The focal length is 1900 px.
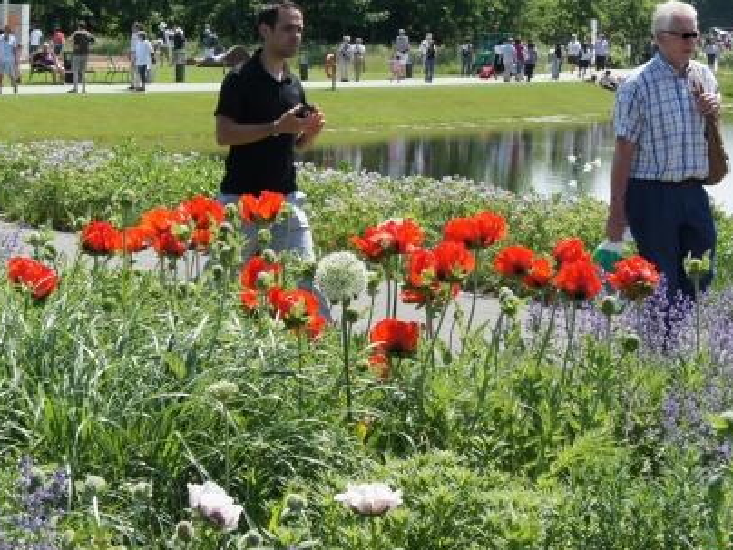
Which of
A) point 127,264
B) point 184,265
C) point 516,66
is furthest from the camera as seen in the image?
point 516,66

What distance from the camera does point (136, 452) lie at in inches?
210

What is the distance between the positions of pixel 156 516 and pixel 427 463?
79 centimetres

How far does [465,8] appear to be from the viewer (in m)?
66.0

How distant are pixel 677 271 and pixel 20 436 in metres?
3.75

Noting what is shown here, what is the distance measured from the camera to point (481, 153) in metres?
33.2

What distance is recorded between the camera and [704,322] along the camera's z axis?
7405mm

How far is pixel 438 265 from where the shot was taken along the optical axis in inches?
244

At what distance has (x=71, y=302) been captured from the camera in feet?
21.5

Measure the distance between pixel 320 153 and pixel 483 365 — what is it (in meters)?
24.3

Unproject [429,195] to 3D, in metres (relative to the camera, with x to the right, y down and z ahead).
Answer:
(0.53, -0.69, 16.42)

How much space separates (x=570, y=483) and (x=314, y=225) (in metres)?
9.47

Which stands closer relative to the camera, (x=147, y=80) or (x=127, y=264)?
(x=127, y=264)

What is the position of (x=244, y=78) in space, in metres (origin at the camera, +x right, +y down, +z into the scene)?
(-0.54, -0.87, 8.44)

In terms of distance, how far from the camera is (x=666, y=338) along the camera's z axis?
7.42 metres

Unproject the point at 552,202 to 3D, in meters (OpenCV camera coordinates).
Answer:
(1.51, -0.60, 15.72)

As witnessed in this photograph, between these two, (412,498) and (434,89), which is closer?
(412,498)

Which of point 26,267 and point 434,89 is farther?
point 434,89

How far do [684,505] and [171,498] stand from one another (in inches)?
56.7

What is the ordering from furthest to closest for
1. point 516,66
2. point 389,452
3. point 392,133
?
point 516,66 → point 392,133 → point 389,452

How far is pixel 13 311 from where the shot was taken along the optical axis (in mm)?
6426

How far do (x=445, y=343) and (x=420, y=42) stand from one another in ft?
197

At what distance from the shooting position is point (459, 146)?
34.9m
